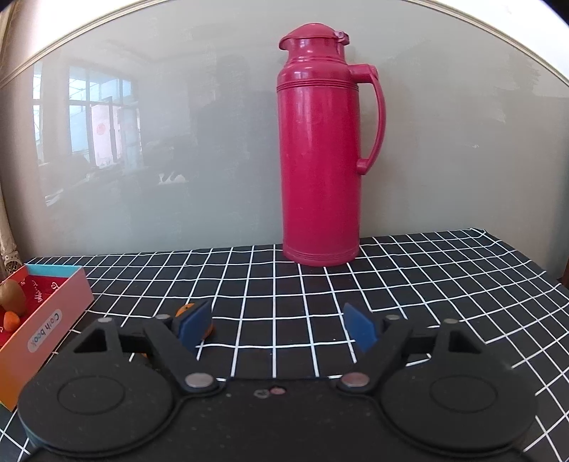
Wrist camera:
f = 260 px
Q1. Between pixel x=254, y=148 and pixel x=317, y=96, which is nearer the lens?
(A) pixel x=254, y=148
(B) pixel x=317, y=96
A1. B

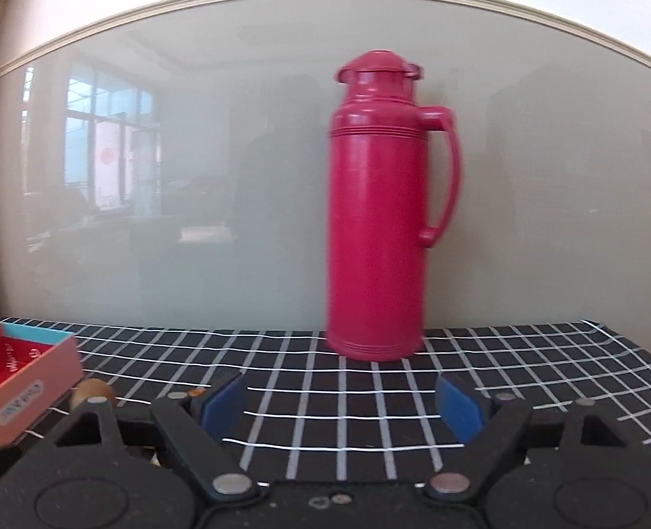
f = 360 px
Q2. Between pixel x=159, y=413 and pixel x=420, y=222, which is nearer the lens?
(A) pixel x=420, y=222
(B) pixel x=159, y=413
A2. B

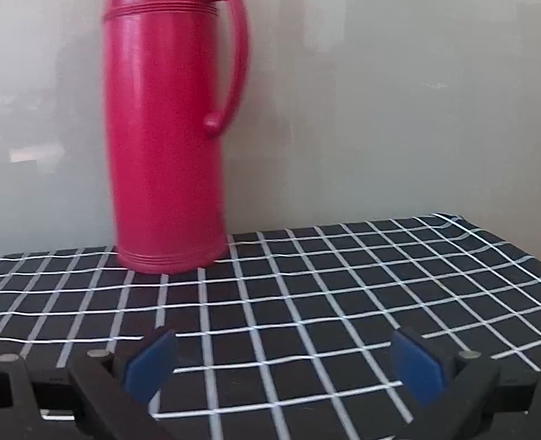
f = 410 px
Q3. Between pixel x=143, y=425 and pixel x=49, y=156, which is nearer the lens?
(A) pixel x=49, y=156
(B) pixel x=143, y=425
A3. B

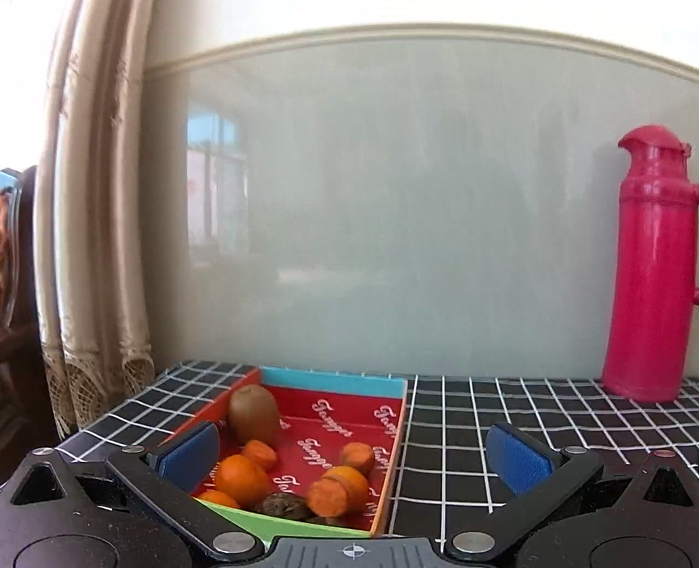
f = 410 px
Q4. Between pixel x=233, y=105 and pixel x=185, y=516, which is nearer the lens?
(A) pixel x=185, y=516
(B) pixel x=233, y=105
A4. A

